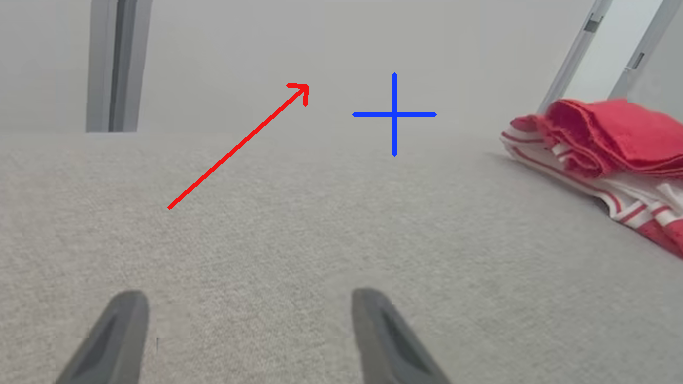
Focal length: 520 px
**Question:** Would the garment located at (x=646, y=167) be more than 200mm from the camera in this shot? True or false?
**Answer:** true

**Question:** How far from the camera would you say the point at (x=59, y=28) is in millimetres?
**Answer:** 512mm

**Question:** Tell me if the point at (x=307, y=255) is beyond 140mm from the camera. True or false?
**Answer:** true

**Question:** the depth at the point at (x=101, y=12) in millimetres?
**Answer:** 541mm

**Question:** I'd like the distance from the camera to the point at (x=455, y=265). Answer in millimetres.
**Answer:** 245mm

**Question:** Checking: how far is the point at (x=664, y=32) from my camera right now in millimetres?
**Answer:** 1088mm

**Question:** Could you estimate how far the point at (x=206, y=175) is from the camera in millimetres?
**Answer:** 263mm

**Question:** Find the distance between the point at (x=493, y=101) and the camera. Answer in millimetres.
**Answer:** 1084mm

